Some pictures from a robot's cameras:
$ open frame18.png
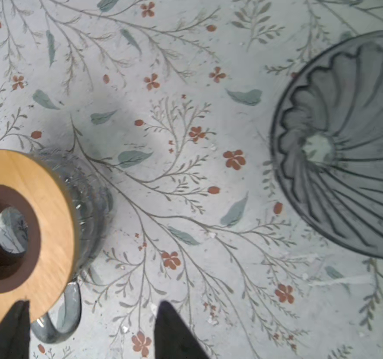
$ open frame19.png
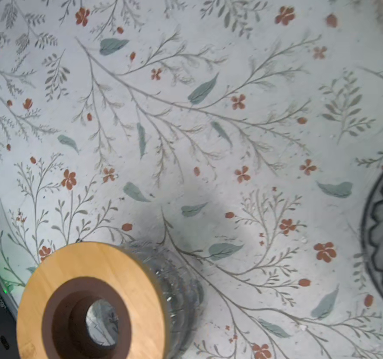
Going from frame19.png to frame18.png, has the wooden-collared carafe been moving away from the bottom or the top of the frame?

The bottom.

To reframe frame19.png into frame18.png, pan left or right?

Right.

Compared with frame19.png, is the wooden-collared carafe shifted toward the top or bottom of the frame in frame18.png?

Top.

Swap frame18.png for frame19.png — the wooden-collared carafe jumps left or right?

Right.

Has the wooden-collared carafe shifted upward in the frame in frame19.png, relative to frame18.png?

No.

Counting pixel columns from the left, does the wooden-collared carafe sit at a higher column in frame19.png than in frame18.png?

Yes.

